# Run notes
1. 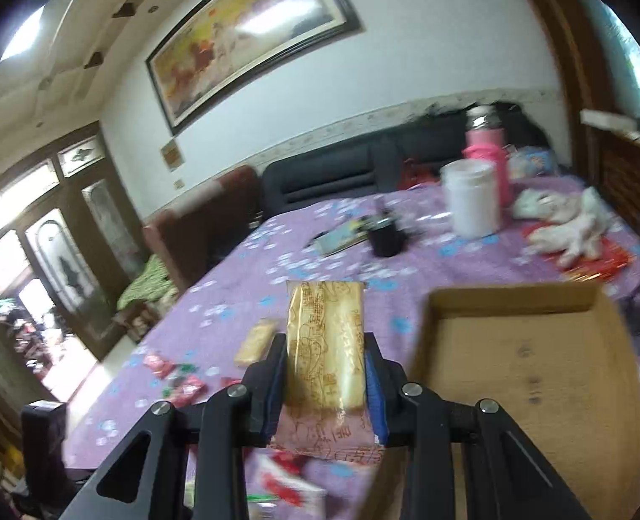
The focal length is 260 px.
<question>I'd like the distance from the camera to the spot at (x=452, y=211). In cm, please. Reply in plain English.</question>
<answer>The spot at (x=452, y=211) lies at roughly 36.5 cm from the camera.</answer>
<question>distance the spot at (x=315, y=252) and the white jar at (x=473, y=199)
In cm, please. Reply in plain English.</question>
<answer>distance from the spot at (x=315, y=252) to the white jar at (x=473, y=199) is roughly 30.8 cm</answer>
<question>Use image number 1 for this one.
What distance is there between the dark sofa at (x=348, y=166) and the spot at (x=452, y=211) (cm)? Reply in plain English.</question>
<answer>Going straight from the dark sofa at (x=348, y=166) to the spot at (x=452, y=211) covers 117.9 cm.</answer>
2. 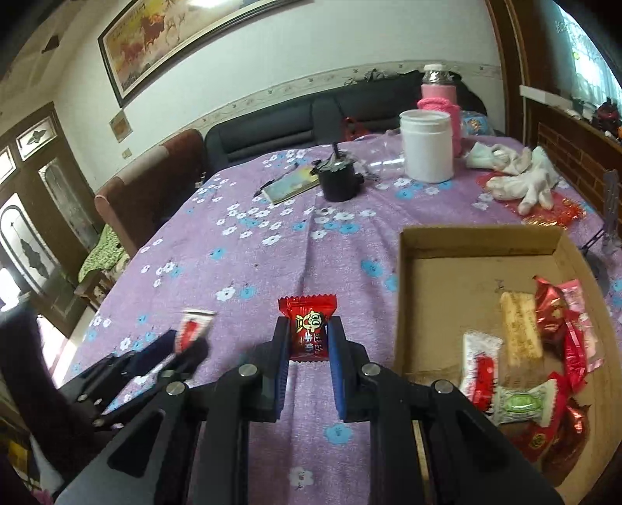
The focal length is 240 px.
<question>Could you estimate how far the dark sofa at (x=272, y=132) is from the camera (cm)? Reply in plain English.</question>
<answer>The camera is separated from the dark sofa at (x=272, y=132) by 131.3 cm.</answer>
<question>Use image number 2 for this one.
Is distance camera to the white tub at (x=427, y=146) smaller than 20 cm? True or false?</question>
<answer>false</answer>
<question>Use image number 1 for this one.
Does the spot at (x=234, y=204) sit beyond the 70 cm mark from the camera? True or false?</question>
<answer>true</answer>
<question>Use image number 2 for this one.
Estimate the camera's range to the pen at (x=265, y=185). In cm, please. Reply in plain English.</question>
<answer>The image puts the pen at (x=265, y=185) at a depth of 47.1 cm.</answer>
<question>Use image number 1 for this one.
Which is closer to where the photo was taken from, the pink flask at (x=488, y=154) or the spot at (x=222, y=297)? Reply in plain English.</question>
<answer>Of the pink flask at (x=488, y=154) and the spot at (x=222, y=297), the camera is closer to the pink flask at (x=488, y=154).</answer>
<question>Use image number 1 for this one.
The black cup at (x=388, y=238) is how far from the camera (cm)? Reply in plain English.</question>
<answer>The black cup at (x=388, y=238) is at a depth of 38.6 cm.</answer>
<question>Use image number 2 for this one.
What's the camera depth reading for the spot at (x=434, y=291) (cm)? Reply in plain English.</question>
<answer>The spot at (x=434, y=291) appears at a camera distance of 19.9 cm.</answer>
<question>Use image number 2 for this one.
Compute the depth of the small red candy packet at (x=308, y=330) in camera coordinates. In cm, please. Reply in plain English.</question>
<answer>The small red candy packet at (x=308, y=330) is at a depth of 11.7 cm.</answer>
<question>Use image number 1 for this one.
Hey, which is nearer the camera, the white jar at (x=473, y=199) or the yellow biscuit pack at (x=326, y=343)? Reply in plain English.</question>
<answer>The nearer to the camera, of the white jar at (x=473, y=199) and the yellow biscuit pack at (x=326, y=343), is the yellow biscuit pack.</answer>
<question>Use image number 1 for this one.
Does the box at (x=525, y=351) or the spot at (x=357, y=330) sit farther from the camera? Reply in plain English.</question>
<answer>Of the box at (x=525, y=351) and the spot at (x=357, y=330), the more remote from the camera is the box at (x=525, y=351).</answer>
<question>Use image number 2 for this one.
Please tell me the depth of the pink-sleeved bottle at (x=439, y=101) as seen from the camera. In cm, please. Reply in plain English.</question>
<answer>From the lens, the pink-sleeved bottle at (x=439, y=101) is about 30.2 cm away.</answer>
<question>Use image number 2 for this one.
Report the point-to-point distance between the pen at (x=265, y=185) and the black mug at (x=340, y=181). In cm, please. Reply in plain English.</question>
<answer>Between the pen at (x=265, y=185) and the black mug at (x=340, y=181), the distance is 19.6 cm.</answer>
